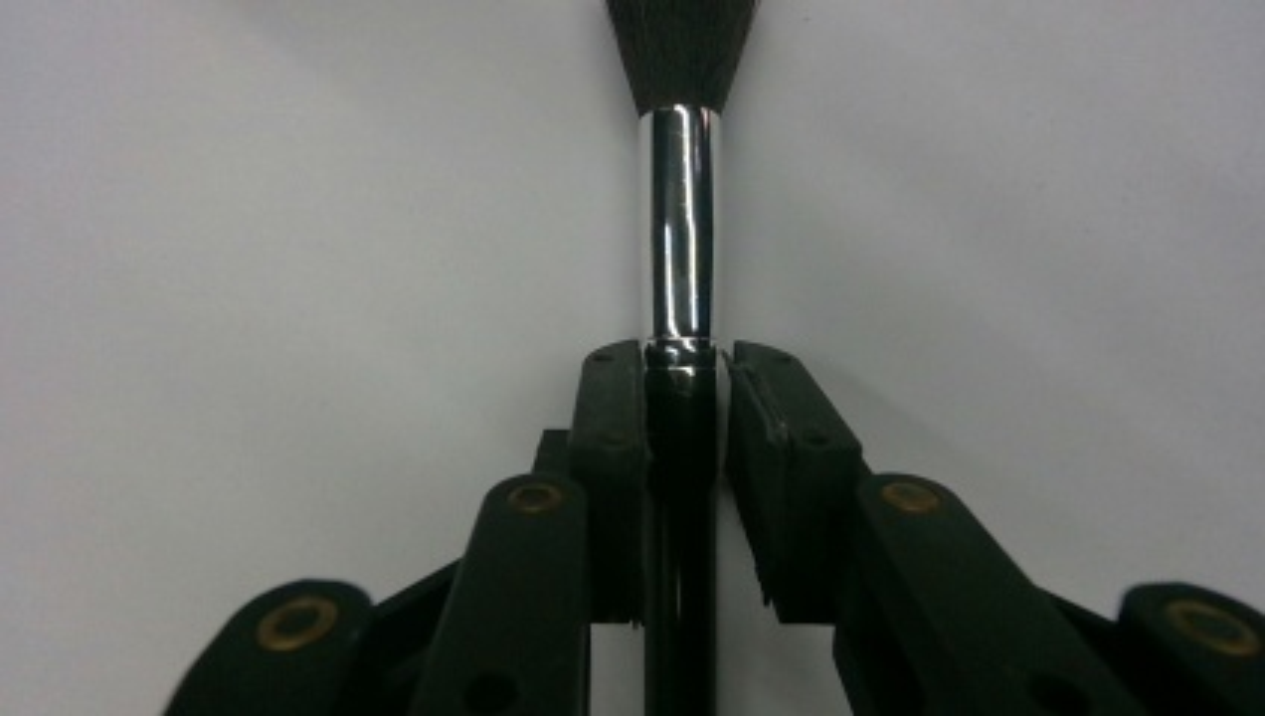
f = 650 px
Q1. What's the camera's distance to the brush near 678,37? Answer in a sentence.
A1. The camera is 8.9 centimetres from the brush near 678,37.

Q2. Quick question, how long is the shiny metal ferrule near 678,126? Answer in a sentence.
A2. I'd say 3.6 centimetres.

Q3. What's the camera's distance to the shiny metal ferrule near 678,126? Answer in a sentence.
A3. The camera is 8.9 centimetres from the shiny metal ferrule near 678,126.

